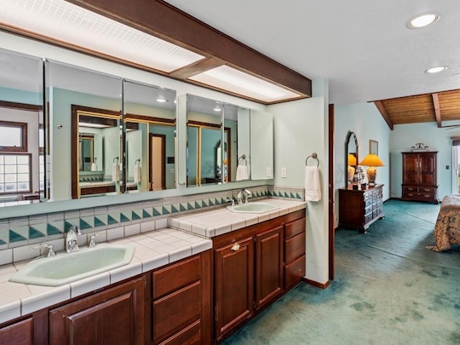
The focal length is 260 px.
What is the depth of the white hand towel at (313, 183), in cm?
282.8
